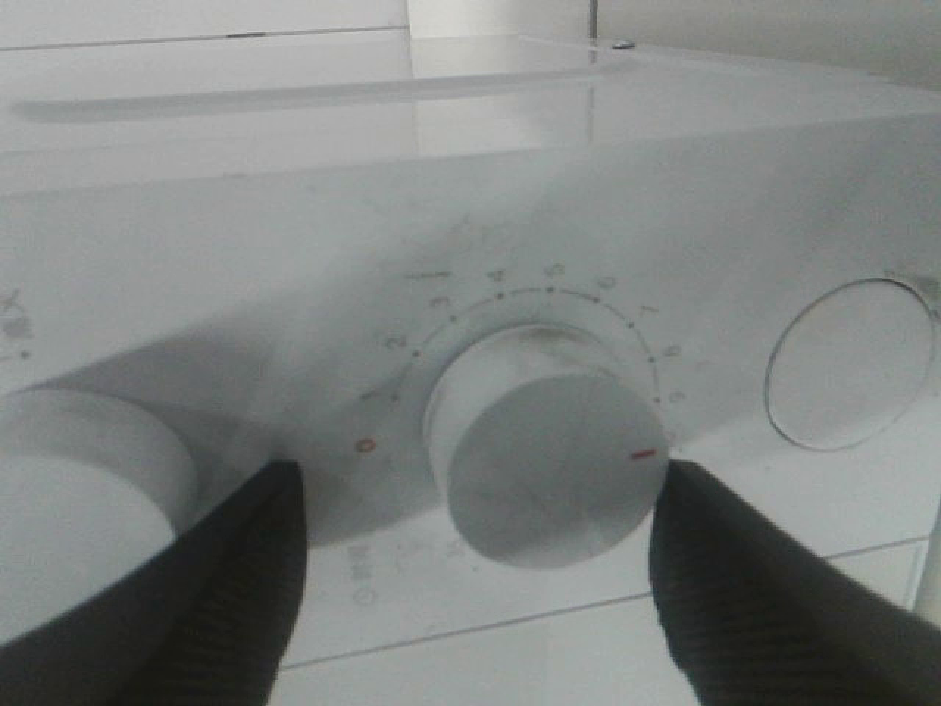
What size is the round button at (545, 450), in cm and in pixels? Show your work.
Physical size ≈ 4.0 cm
Edge pixels: (489, 337), (597, 554)
Size in pixels = √((597 - 489)² + (554 - 337)²) = 242 px
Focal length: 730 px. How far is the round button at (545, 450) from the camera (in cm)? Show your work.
Depth = focal length × physical size / size in pixels = 730 × 4.0 / 242 = 12.1 cm
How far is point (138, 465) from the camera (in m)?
0.101
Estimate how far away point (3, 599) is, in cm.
10.2
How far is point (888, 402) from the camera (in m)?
0.143
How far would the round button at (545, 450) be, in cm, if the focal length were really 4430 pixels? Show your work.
Depth = focal length × physical size / size in pixels = 4430 × 4.0 / 242 = 73.2 cm
